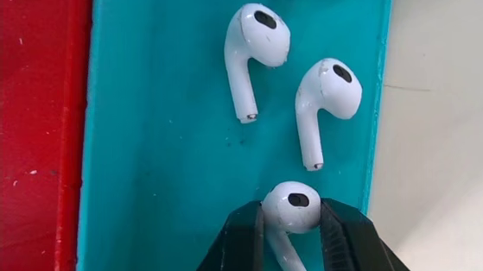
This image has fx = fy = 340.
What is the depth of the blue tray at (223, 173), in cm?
10.4
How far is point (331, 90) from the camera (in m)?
0.10
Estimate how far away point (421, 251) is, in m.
0.12
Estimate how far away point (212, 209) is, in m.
0.12
